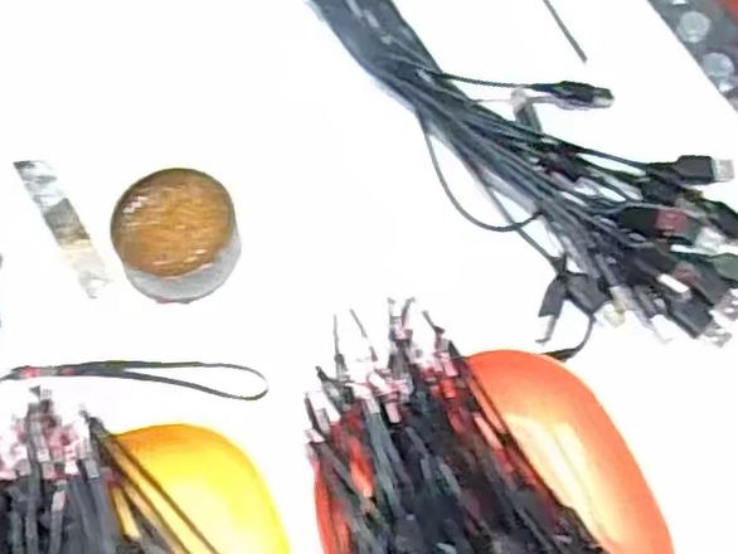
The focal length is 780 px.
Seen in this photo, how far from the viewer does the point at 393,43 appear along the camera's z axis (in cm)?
46.6

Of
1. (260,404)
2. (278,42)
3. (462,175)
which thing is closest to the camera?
(260,404)

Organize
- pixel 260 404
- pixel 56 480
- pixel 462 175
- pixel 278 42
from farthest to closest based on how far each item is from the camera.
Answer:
1. pixel 278 42
2. pixel 462 175
3. pixel 260 404
4. pixel 56 480

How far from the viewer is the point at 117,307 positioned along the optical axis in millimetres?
399

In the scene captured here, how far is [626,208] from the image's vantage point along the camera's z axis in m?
0.405

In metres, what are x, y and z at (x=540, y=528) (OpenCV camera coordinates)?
(0.074, 0.108, 0.336)

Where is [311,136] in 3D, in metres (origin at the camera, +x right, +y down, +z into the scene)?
(-0.033, -0.080, 0.446)

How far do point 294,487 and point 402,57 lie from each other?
0.254 metres

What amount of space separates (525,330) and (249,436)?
146 mm

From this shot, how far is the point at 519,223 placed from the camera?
41.5 centimetres

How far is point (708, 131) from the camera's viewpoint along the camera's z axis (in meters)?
0.435

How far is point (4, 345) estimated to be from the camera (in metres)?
0.388

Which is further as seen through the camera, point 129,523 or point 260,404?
point 260,404

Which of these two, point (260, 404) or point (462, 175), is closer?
point (260, 404)

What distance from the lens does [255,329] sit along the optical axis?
39.4 centimetres

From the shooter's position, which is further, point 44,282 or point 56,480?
point 44,282

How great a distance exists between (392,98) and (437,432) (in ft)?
0.674

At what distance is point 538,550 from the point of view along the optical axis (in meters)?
0.330

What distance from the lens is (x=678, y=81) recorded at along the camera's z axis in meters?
0.457

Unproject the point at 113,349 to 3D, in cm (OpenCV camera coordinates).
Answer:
(-12.6, 3.6, 38.8)

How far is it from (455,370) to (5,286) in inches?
9.27

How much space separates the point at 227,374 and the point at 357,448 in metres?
0.087

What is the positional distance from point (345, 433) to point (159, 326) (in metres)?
0.120
